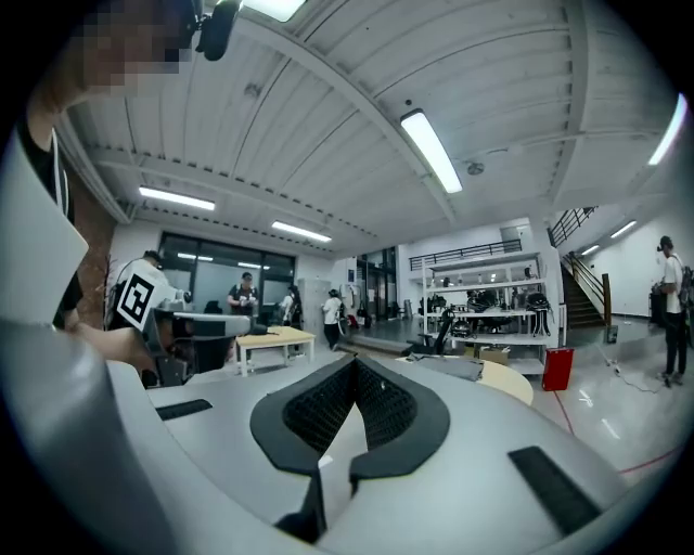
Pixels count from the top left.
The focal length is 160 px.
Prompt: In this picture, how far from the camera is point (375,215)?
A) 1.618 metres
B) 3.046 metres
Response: B

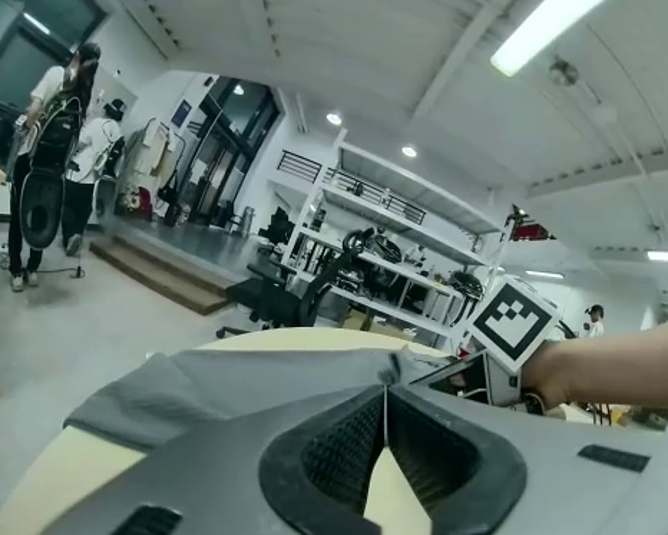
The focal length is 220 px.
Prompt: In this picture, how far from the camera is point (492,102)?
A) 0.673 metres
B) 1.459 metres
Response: B

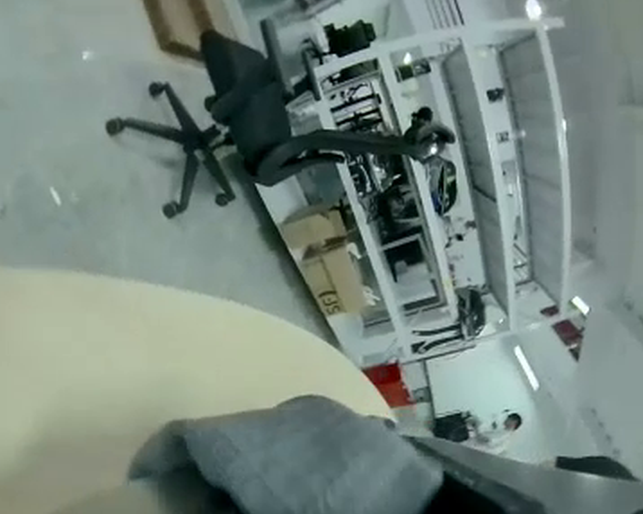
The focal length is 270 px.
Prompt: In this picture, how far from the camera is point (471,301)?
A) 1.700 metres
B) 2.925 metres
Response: A

